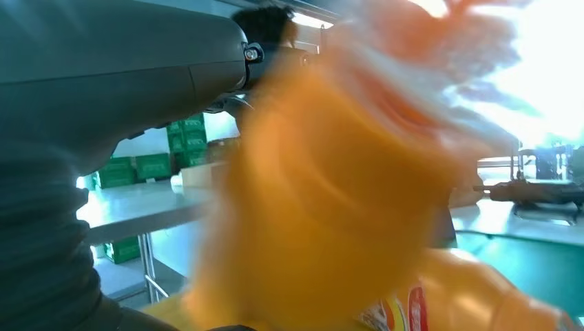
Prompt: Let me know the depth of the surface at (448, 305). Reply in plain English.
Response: It's about 19.9 cm away.

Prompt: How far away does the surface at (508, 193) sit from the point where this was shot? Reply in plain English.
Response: It's roughly 60.1 cm from the lens.

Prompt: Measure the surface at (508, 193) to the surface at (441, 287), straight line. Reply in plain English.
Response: 52.1 cm or so.

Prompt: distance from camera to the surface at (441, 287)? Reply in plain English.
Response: About 20.5 cm.

